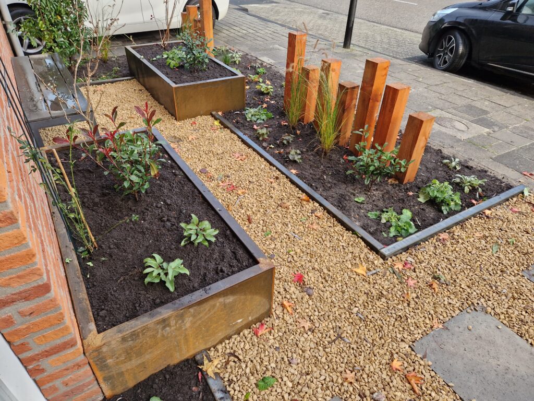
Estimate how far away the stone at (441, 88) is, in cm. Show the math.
Edges: (427, 88), (451, 84)
True span: about 30.8 cm
Span in pixels = sqrt((451 - 427)^2 + (88 - 84)^2) = 24 px
Focal length: about 350 px
Depth = focal length * true span / span in pixels = 350 * 30.8 / 24 = 449.2 cm
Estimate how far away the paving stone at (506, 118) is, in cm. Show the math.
Edges: (490, 119), (529, 114)
True span: about 43.0 cm
Span in pixels = sqrt((529 - 490)^2 + (119 - 114)^2) = 39 px
Depth = focal length * true span / span in pixels = 350 * 43.0 / 39 = 385.9 cm
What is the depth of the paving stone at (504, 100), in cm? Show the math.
Edges: (486, 99), (527, 99)
True span: about 49.6 cm
Span in pixels = 527 - 486 = 41 px
Depth = focal length * true span / span in pixels = 350 * 49.6 / 41 = 423.4 cm
